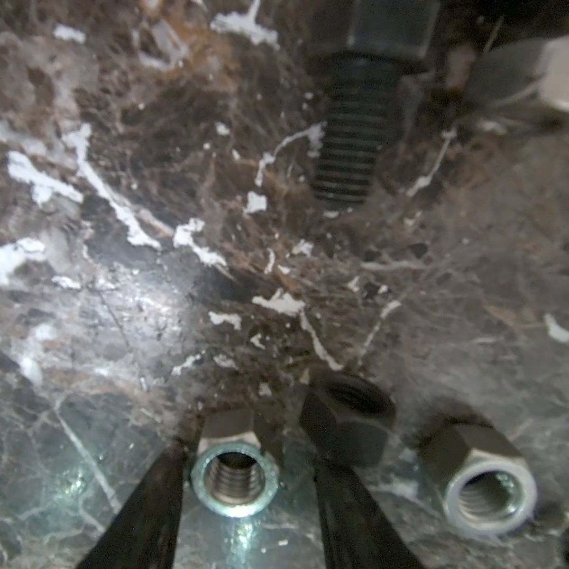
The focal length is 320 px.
Query: Listing them left to right as the camera sees them, which should I name first, the black nut at pixel (346, 411) or the silver nut at pixel (476, 469)?
Result: The black nut.
Query: Viewing this image upside down (turned, not mirrored), which side of the silver nut at pixel (476, 469) is the black nut at pixel (346, 411) on, left or right?
Result: Right.
